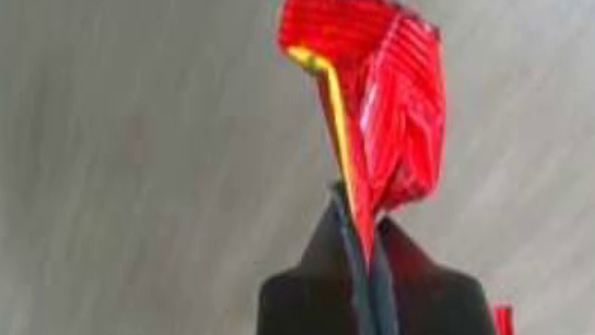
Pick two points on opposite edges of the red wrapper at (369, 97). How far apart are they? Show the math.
True span ≈ 2.1 cm
Edge pixels: (328, 115), (443, 68)
Span in the image = √((443 − 328)² + (115 − 68)²) = 124 px
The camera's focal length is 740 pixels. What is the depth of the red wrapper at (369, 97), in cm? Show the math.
Depth = focal length × true span ÷ span in the image = 740 × 2.1 ÷ 124 = 12.5 cm
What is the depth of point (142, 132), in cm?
24.1
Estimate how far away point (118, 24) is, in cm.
24.9
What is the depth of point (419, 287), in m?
0.126
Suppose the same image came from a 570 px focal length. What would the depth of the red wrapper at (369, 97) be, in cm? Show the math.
Depth = focal length × true span ÷ span in the image = 570 × 2.1 ÷ 124 = 9.7 cm
